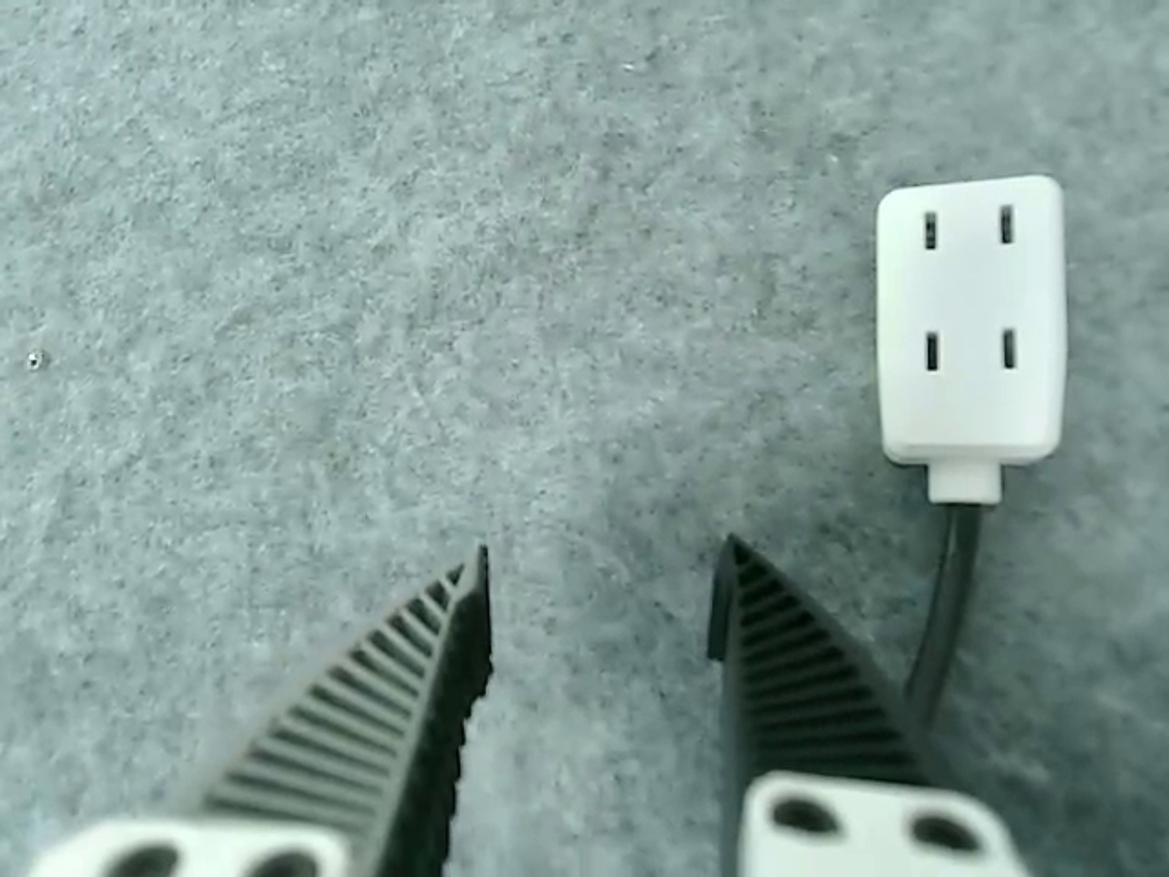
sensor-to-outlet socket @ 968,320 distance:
0.142m.
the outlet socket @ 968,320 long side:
0.055m.
